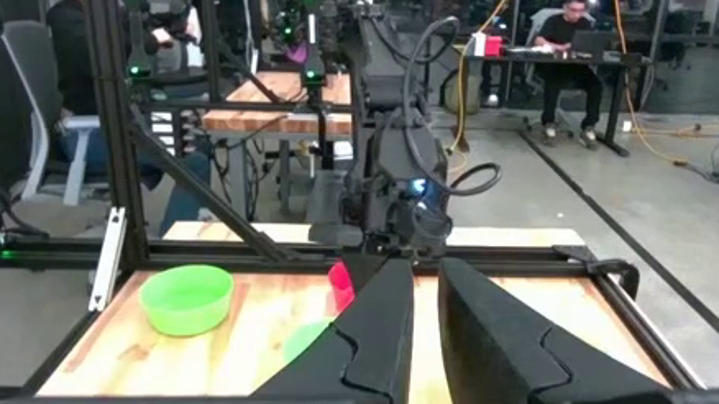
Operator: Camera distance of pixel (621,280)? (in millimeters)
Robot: 766 millimeters
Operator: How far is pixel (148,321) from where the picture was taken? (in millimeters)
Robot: 690 millimeters
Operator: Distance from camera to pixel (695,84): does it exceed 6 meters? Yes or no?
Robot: No
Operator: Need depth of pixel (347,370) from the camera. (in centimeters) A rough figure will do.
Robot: 6 centimeters
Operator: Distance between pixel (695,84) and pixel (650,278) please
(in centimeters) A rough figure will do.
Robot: 217 centimeters
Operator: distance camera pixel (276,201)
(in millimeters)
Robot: 2711 millimeters
